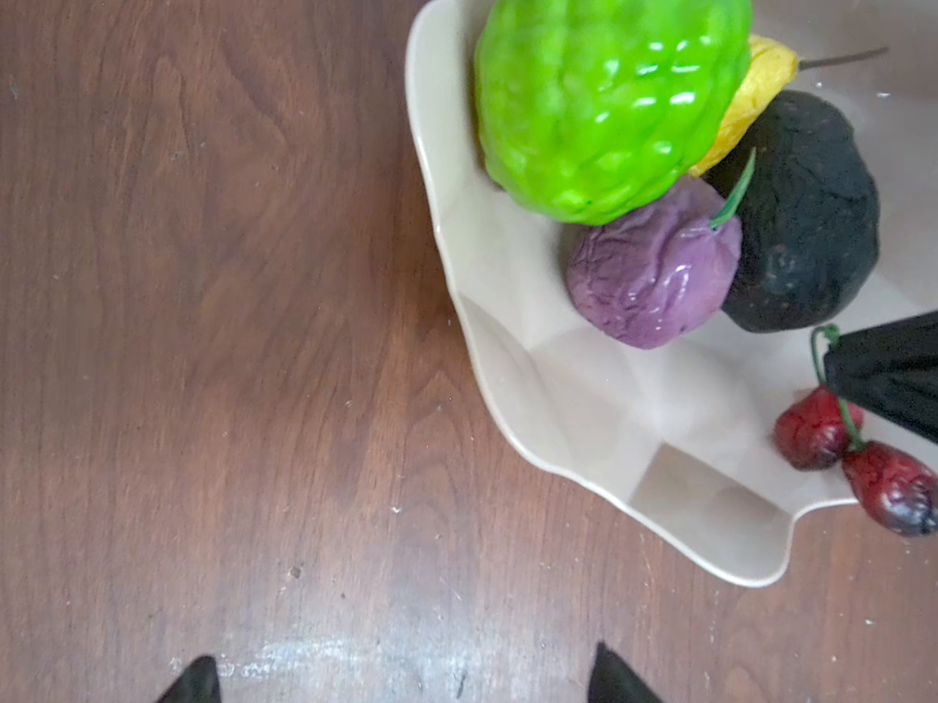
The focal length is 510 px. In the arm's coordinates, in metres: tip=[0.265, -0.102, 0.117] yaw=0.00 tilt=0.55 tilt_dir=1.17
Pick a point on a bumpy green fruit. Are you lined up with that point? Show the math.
Bumpy green fruit: at (614, 56)
Spot straight below the gripper: (340, 532)
Gap right in the image ≈ 0.059 m
Gap up in the image ≈ 0.130 m
Image right, in the arm's axes = (cos(yaw), sin(yaw)) = (cos(0.00), sin(0.00)) = (1.000, 0.000)
Image up, in the arm's axes = (-sin(yaw), cos(yaw)) = (0.000, 1.000)
Move = gap right * image right + gap up * image up = 0.059 * (1.000, 0.000) + 0.130 * (0.000, 1.000) = (0.059, 0.130) m
Goal = tip + move = (0.265, -0.102) + (0.059, 0.130) = (0.324, 0.028) m
Distance to move = sqrt(0.059^2 + 0.130^2) = 0.143 m
Lined up (within 0.02 m)? 0.143 >= 0.02, so no
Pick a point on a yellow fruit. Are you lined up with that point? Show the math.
Yellow fruit: at (775, 59)
Spot straight below the gripper: (340, 532)
Gap right in the image ≈ 0.138 m
Gap up in the image ≈ 0.155 m
Image right, in the arm's axes = (cos(yaw), sin(yaw)) = (cos(0.00), sin(0.00)) = (1.000, 0.000)
Image up, in the arm's axes = (-sin(yaw), cos(yaw)) = (0.000, 1.000)
Move = gap right * image right + gap up * image up = 0.138 * (1.000, 0.000) + 0.155 * (0.000, 1.000) = (0.138, 0.155) m
Goal = tip + move = (0.265, -0.102) + (0.138, 0.155) = (0.403, 0.053) m
Distance to move = sqrt(0.138^2 + 0.155^2) = 0.208 m
Lined up (within 0.02 m)? 0.208 >= 0.02, so no
